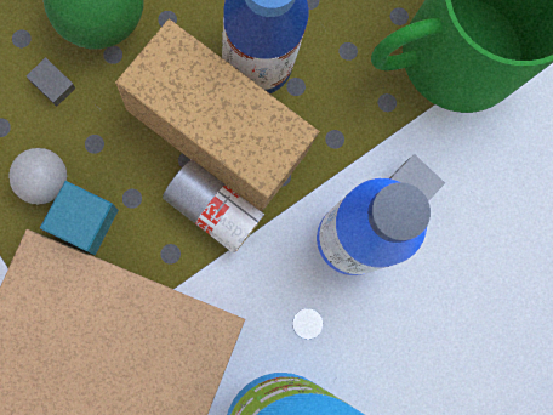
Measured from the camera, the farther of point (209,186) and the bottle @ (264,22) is point (209,186).
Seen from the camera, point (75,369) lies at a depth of 49.5 cm.
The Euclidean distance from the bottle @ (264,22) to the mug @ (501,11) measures 21.6 cm.
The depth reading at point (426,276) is 54.4 cm.
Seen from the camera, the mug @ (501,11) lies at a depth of 56.8 cm.
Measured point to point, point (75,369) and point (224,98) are 19.5 cm apart.
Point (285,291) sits 53.4 cm from the camera.
